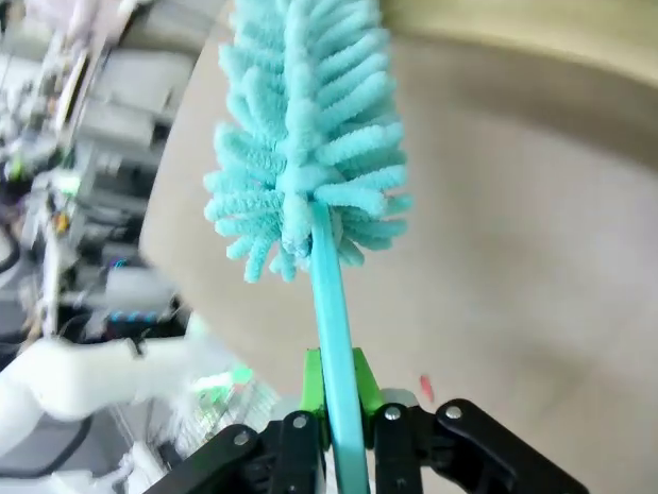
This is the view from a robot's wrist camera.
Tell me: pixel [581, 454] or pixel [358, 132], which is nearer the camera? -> pixel [358, 132]
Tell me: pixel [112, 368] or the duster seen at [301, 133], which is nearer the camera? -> duster seen at [301, 133]
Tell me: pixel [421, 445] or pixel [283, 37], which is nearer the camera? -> pixel [421, 445]
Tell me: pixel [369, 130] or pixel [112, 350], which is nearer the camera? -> pixel [369, 130]
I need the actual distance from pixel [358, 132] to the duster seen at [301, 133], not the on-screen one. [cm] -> 2.1
